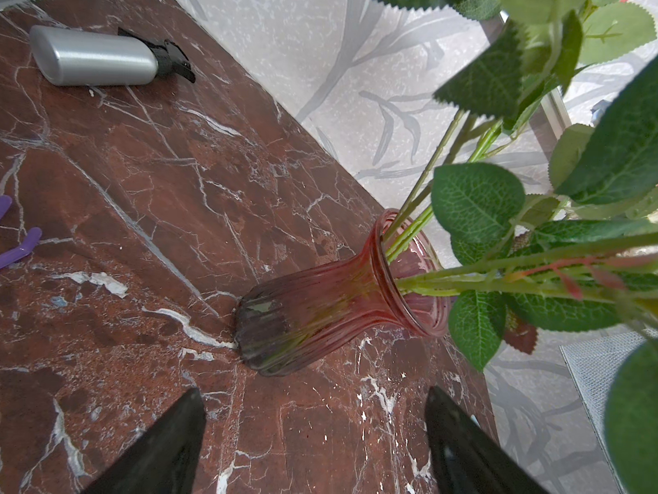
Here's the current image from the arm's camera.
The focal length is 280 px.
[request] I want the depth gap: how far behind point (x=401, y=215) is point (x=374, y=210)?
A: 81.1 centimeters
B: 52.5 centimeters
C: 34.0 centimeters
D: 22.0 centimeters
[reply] B
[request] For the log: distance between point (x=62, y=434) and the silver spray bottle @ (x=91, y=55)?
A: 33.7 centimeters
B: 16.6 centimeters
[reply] A
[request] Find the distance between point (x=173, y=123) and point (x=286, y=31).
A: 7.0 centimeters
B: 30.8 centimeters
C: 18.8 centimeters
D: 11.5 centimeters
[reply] B
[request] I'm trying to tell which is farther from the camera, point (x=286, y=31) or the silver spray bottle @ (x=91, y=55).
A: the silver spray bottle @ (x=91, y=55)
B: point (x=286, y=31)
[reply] B
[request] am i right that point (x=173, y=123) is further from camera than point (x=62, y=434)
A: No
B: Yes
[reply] B
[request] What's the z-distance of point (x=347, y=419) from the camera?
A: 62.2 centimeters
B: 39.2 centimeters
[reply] B
